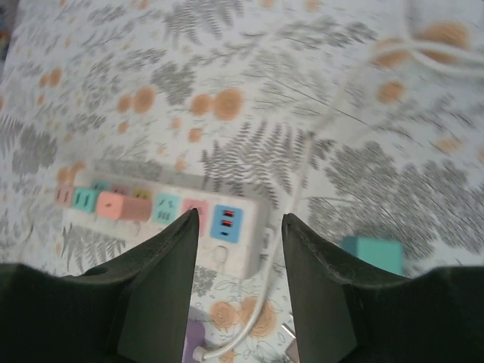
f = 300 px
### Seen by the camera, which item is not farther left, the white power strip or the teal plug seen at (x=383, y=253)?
the teal plug

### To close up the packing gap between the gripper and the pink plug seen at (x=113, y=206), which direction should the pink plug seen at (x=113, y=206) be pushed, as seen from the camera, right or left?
right

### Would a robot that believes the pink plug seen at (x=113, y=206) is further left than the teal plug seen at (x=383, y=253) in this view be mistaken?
no

